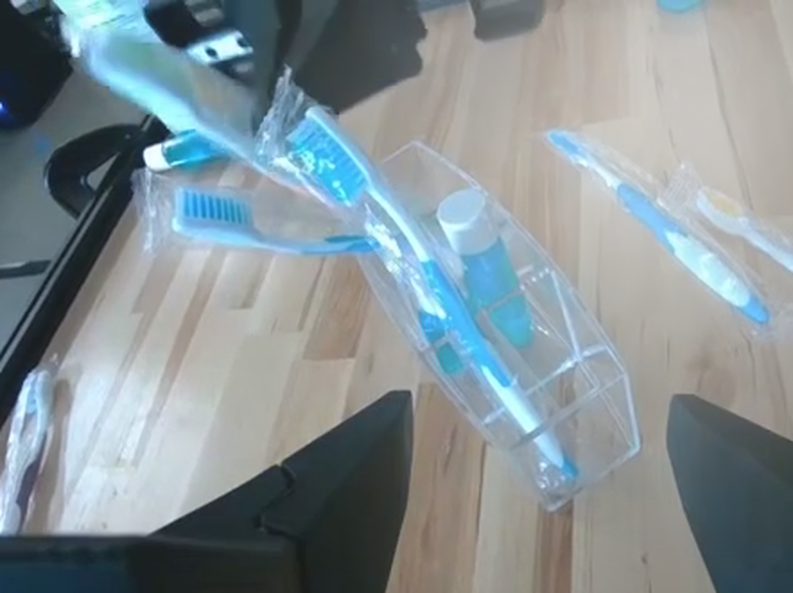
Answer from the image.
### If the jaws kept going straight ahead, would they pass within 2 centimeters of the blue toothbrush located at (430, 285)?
no

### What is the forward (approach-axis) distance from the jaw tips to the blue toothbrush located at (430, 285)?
12.0 centimeters

